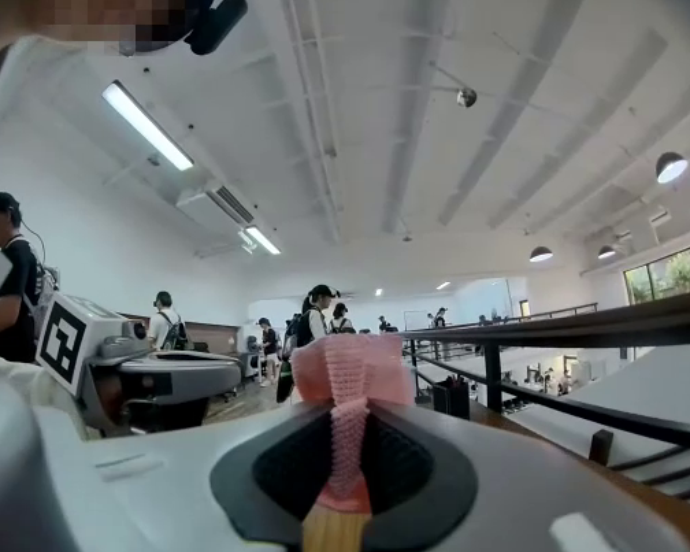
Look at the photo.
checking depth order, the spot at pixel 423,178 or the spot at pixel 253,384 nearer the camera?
spot at pixel 423,178

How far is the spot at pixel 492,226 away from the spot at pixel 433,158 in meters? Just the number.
3.11

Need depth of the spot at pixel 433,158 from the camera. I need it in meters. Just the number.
3.29

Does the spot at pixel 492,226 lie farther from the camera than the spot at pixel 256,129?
Yes.

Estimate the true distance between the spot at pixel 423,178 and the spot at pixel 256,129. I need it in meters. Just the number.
3.03

